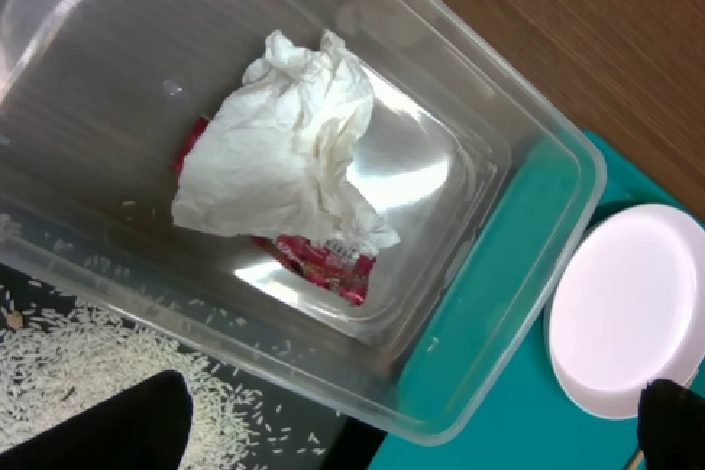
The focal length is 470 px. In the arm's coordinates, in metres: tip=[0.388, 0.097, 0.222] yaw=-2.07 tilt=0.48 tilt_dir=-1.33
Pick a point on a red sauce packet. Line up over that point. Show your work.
Red sauce packet: at (330, 265)
Where the gripper would land: (301, 248)
Error right in the image ≈ 0.017 m
Error up in the image ≈ -0.012 m
Image right, in the arm's axes = (cos(yaw), sin(yaw)) = (cos(-2.07), sin(-2.07)) = (-0.479, -0.878)
Image up, in the arm's axes = (-sin(yaw), cos(yaw)) = (0.878, -0.479)
Move = error right × image right + error up × image up = 0.017 × (-0.479, -0.878) + (-0.012) × (0.878, -0.479) = (-0.019, -0.009) m
Target = tip + move = (0.388, 0.097) + (-0.019, -0.009) = (0.369, 0.088) m
Length of the move = √((-0.019)² + (-0.009)²) = 0.021 m
Already lined up (within 0.02 m)? 0.021 ≥ 0.02, so no
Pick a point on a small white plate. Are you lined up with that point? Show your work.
Small white plate: at (636, 302)
Where the gripper would land: (301, 248)
Error right in the image ≈ 0.293 m
Error up in the image ≈ -0.072 m
Image right, in the arm's axes = (cos(yaw), sin(yaw)) = (cos(-2.07), sin(-2.07)) = (-0.479, -0.878)
Image up, in the arm's axes = (-sin(yaw), cos(yaw)) = (0.878, -0.479)
Move = error right × image right + error up × image up = 0.293 × (-0.479, -0.878) + (-0.072) × (0.878, -0.479) = (-0.204, -0.223) m
Target = tip + move = (0.388, 0.097) + (-0.204, -0.223) = (0.184, -0.126) m
Length of the move = √((-0.204)² + (-0.223)²) = 0.302 m
Lined up (within 0.02 m)? 0.302 ≥ 0.02, so no
